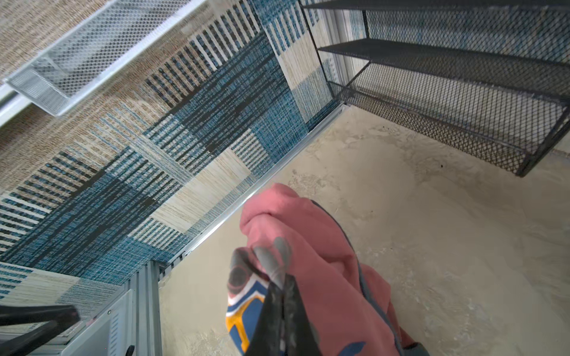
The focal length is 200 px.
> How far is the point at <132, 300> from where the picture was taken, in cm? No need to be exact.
That's 50 cm.
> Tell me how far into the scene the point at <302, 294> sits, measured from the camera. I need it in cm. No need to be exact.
Close to 9 cm.
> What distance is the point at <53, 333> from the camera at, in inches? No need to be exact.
6 in or so.
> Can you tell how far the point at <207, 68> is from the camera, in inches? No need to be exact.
Looks like 16 in.
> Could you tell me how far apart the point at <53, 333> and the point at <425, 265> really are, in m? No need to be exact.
Looks like 0.41 m.
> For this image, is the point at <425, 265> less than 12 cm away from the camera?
No.
